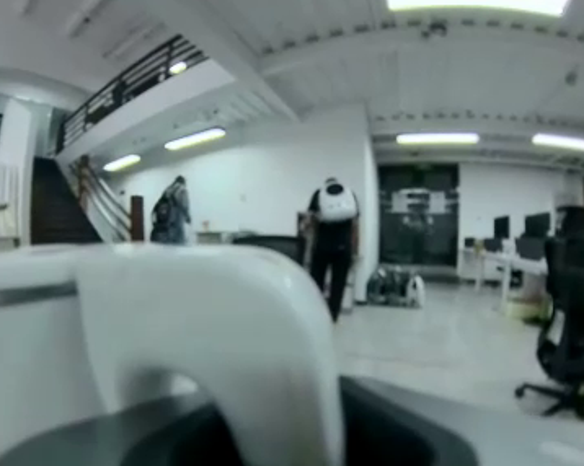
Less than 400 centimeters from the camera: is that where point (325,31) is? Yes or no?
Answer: yes
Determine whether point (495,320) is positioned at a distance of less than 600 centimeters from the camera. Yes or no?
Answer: yes
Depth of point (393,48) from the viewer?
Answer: about 190 centimeters
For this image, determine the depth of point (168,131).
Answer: about 406 centimeters
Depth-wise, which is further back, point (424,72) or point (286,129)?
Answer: point (286,129)
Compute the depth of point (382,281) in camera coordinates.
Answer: about 332 centimeters
